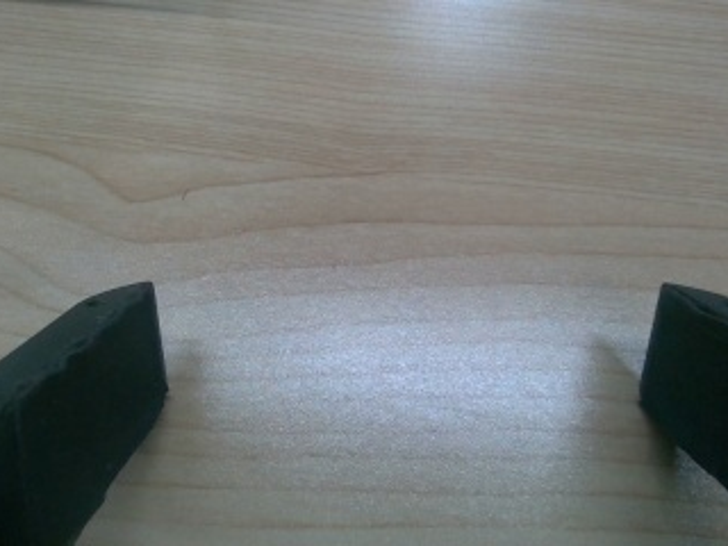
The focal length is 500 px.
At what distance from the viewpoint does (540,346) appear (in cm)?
10.3

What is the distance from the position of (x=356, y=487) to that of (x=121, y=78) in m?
0.121

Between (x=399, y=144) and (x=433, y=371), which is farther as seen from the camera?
(x=399, y=144)

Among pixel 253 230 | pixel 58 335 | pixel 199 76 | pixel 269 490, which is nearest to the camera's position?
pixel 58 335

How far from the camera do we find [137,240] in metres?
0.112

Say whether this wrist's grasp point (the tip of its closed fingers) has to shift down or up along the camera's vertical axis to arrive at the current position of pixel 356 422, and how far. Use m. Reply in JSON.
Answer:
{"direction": "down", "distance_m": 0.022}

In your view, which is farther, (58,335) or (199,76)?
(199,76)

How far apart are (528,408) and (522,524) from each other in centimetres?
2.1

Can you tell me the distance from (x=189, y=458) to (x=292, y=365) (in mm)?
25

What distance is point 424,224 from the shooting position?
11.5cm

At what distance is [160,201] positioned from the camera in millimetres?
117

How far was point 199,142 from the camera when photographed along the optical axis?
125mm

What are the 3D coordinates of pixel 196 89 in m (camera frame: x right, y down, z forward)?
(-0.045, -0.049, 0.132)

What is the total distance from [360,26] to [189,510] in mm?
131

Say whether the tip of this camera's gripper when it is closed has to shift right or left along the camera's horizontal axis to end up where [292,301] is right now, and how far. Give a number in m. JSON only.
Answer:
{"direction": "left", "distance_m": 0.023}

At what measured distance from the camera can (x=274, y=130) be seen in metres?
0.126

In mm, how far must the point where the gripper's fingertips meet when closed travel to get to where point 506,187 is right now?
39

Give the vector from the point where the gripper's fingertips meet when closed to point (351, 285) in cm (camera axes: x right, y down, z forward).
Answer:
(-1.0, -0.4, -0.5)

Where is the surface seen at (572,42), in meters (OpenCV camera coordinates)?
(0.060, -0.067, 0.142)

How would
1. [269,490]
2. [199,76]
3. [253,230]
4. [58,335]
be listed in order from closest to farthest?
[58,335], [269,490], [253,230], [199,76]

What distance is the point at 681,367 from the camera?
0.253 feet

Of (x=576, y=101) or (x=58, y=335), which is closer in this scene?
(x=58, y=335)

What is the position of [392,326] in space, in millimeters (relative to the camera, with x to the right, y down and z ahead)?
(6, 11, 104)

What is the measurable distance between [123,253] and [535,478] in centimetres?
9.7

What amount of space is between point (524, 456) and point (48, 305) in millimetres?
102

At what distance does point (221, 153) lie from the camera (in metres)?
0.123

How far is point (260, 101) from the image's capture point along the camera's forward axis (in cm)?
13.1
